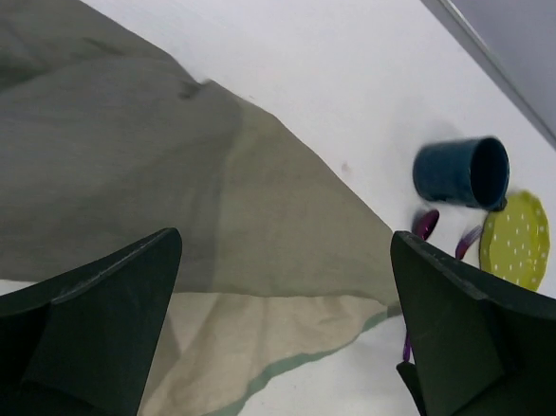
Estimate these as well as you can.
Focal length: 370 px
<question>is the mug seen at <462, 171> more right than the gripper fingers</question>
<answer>yes</answer>
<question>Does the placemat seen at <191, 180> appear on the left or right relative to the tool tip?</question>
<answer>left</answer>
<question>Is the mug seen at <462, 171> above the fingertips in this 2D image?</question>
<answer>yes</answer>
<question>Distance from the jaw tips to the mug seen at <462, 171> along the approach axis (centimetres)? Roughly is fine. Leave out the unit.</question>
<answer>21</answer>
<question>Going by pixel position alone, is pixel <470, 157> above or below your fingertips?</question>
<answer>above</answer>
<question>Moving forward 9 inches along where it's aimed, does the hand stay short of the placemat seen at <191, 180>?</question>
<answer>no</answer>
